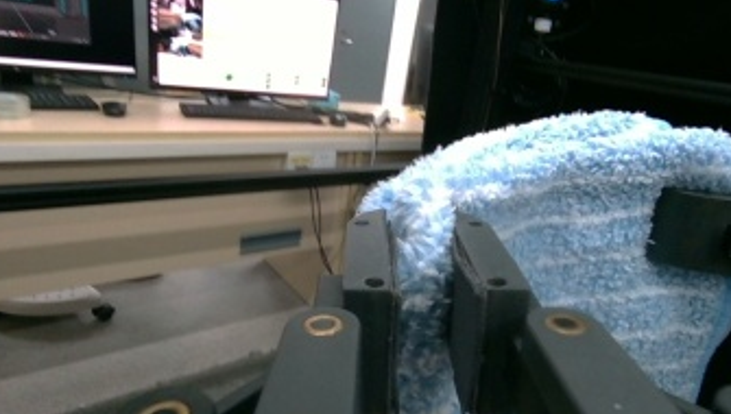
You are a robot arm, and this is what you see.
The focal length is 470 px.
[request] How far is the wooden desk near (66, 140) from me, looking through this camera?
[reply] 1.050 m
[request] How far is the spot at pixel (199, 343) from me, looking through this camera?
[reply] 1.538 m
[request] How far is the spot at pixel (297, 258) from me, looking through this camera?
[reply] 1.893 m
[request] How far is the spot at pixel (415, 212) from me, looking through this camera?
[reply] 0.103 m
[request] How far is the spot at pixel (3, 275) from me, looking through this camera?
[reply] 1.097 m
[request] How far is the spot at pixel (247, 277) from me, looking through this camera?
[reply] 1.988 m
